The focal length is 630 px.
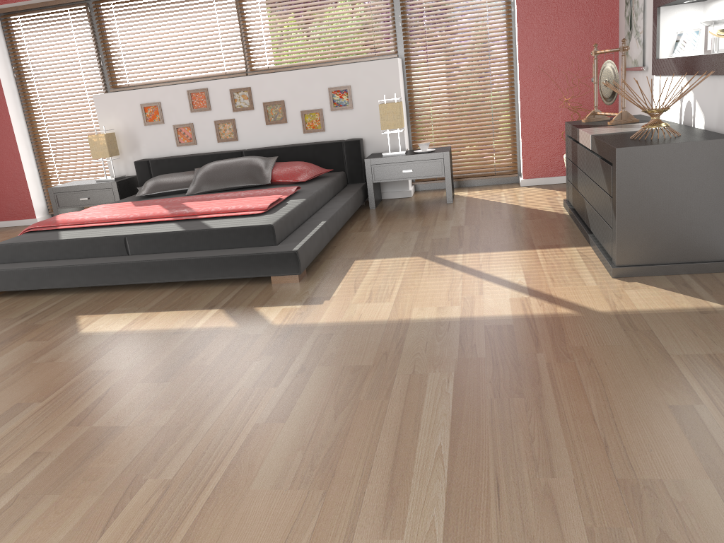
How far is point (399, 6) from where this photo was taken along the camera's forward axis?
550 cm

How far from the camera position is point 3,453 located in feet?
6.55

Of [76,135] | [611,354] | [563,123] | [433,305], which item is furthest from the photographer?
[76,135]

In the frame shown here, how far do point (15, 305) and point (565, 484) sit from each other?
3.30 m

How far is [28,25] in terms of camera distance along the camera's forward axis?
6.08 metres

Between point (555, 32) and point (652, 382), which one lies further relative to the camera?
point (555, 32)

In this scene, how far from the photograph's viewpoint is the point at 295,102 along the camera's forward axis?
5594mm

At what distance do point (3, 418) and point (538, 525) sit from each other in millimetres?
1868

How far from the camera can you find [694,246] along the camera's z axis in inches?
114

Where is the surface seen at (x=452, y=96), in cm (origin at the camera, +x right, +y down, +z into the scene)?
(81, -157, 561)

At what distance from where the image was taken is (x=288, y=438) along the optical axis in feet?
6.22

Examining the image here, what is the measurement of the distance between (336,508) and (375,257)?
2.35 m

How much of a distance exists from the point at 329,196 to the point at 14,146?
11.9 ft

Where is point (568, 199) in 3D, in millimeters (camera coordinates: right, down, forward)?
(1476, -514, 4490)

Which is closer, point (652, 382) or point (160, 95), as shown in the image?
point (652, 382)

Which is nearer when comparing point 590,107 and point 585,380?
point 585,380

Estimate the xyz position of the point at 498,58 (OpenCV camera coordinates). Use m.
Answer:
(1.20, -1.88, 5.52)

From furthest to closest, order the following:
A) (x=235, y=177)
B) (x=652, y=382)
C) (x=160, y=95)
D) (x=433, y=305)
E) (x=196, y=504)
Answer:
1. (x=160, y=95)
2. (x=235, y=177)
3. (x=433, y=305)
4. (x=652, y=382)
5. (x=196, y=504)

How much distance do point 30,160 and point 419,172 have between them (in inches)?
162

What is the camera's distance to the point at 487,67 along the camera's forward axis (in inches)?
216

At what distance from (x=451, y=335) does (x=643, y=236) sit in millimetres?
1104

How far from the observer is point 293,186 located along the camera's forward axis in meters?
4.93

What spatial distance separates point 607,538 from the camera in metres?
1.36
